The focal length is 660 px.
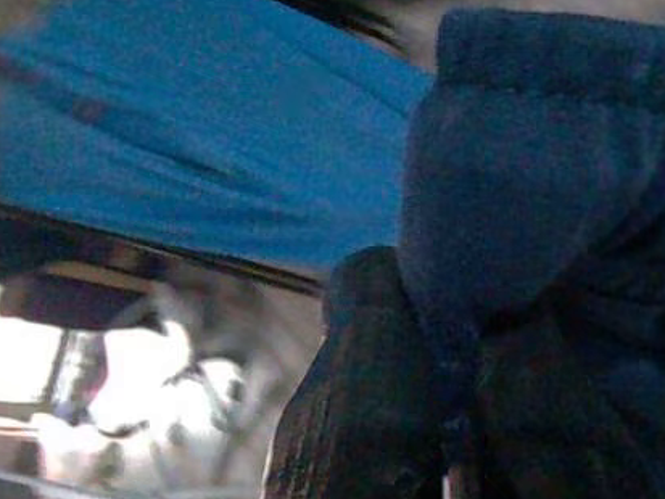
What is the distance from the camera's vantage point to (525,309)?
70 millimetres

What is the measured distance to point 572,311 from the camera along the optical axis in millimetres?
89

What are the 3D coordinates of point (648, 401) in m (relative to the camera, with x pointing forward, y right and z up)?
(0.096, 0.048, -0.023)

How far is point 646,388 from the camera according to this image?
0.096 meters

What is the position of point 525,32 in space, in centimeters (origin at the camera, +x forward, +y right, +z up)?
(7.2, 2.2, 2.4)

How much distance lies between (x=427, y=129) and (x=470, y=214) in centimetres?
1.1

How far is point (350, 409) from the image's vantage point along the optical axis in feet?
0.203

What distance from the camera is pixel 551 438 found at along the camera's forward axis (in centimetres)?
5.9

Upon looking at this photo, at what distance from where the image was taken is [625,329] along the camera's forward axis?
0.093 metres

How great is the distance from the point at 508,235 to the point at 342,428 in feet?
0.089

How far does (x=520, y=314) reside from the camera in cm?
7.0

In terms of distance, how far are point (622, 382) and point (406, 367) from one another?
0.049 m

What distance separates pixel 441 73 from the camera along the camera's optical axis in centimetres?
7.5

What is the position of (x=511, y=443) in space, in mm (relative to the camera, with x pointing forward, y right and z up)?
(60, 17, -18)

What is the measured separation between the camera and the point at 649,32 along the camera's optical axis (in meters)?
0.074

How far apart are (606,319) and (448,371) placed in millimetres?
34
